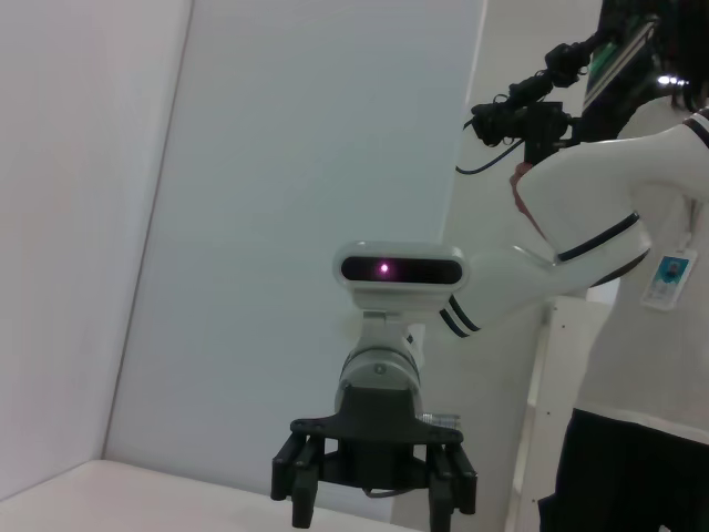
dist the point at (438, 236) to the point at (550, 353) (centimeters): 137.5
d(the point at (263, 157), the point at (308, 80)) (centimeters): 12.1
the point at (438, 236) camera depth (centimeters): 88.9
nearer to lens (the point at (550, 353) / the point at (308, 80)): point at (308, 80)
the point at (188, 181) / the point at (32, 45) distance (centimeters): 32.1
the point at (188, 181) distance to camera (centimeters): 91.0
